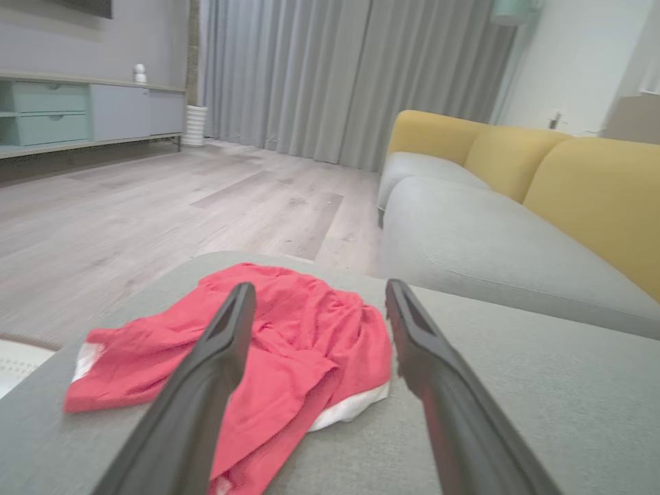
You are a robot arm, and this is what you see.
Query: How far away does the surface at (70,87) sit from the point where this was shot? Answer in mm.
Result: around 1738mm
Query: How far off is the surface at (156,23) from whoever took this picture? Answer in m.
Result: around 2.794m
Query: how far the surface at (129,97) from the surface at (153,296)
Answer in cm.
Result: around 237.5cm
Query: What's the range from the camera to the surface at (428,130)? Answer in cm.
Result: around 283.2cm
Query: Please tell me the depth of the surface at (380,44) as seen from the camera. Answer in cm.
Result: around 346.5cm
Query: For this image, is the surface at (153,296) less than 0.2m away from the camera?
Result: no
